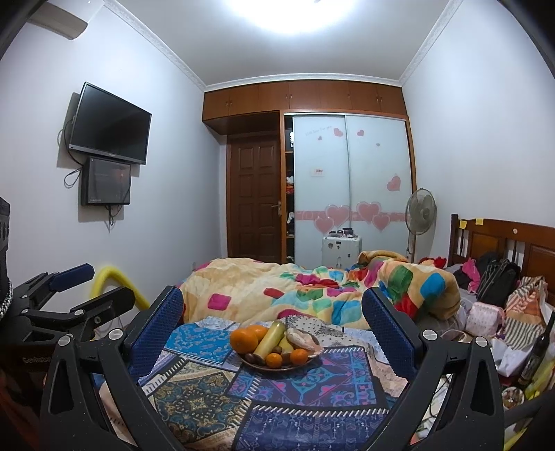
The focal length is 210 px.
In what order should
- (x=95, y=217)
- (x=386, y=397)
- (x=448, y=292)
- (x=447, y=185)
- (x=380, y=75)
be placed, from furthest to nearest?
1. (x=380, y=75)
2. (x=447, y=185)
3. (x=95, y=217)
4. (x=448, y=292)
5. (x=386, y=397)

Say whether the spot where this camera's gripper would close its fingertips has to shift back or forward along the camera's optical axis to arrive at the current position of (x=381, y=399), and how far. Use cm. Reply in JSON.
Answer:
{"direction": "forward", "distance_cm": 12.4}

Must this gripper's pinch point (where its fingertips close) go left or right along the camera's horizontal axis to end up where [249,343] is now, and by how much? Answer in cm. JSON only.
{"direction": "left", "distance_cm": 4.6}

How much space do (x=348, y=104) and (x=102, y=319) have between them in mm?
2638

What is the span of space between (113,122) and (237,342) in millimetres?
1460

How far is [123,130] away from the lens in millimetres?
1095

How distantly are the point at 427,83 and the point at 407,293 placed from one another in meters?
2.03

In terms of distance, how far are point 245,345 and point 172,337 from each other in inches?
9.47

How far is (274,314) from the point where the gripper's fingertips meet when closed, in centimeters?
63.1

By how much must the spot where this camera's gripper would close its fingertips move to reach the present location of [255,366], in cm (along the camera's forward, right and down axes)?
(23.8, -3.3, 23.8)

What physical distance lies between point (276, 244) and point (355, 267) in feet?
5.62

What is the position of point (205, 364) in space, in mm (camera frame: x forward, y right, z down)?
(394, -145, 297)

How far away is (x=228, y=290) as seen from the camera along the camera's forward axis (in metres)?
0.90

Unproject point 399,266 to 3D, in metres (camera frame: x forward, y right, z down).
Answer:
(0.801, 0.555, 0.159)

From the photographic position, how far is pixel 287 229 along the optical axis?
92.37 inches

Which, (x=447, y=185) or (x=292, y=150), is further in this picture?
(x=292, y=150)

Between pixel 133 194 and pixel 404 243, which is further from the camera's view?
pixel 404 243

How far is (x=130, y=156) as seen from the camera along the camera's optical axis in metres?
1.22

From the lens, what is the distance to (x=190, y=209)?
227.7cm

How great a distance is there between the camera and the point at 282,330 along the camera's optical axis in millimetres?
456

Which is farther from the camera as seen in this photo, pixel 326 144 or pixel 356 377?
pixel 326 144

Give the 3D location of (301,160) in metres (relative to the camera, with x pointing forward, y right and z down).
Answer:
(2.267, 0.332, -0.771)

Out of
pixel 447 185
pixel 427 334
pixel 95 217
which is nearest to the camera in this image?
pixel 427 334

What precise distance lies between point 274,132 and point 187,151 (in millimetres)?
1314

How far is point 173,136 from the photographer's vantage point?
72.16 inches

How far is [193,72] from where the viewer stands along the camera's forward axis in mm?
1890

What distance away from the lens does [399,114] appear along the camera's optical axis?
193.2 cm
